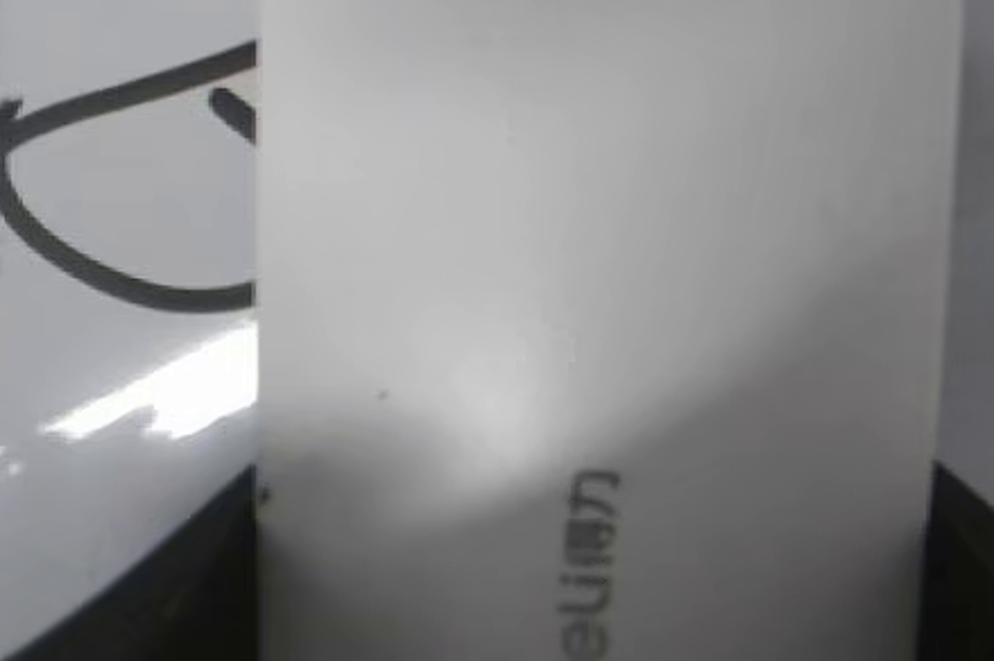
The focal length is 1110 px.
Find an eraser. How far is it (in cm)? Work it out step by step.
Position in the image: (589, 295)
Endpoints: (262, 352), (941, 356)
Apparent size = √((941 − 262)² + (356 − 352)²) = 679 px
Physical size ≈ 6.1 cm
Distance from the camera = focal length × physical size / apparent size = 1110 × 6.1 / 679 = 10.0 cm
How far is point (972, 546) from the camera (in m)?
0.10
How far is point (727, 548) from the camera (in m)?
0.10
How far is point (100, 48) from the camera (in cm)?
12.7
